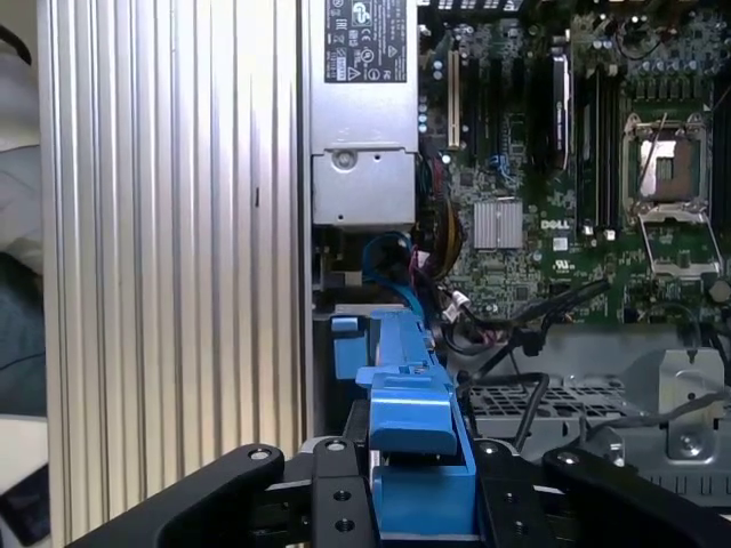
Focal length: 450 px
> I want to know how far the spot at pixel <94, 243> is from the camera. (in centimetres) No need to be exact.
45
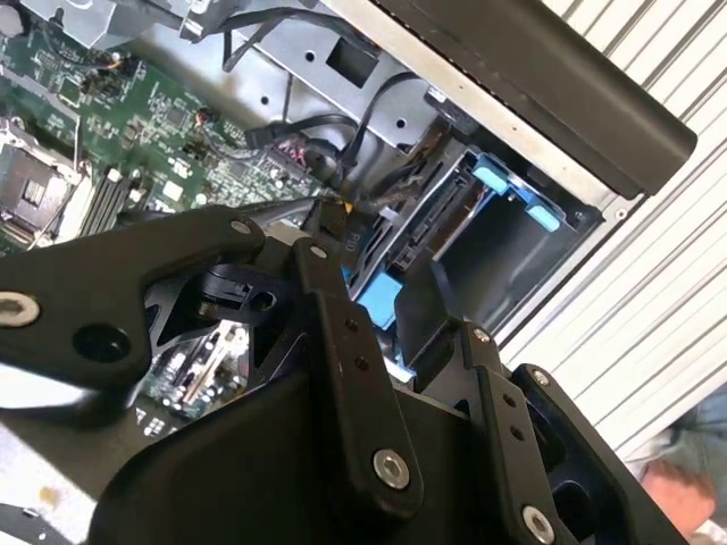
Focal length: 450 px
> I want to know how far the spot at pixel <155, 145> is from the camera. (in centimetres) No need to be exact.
34
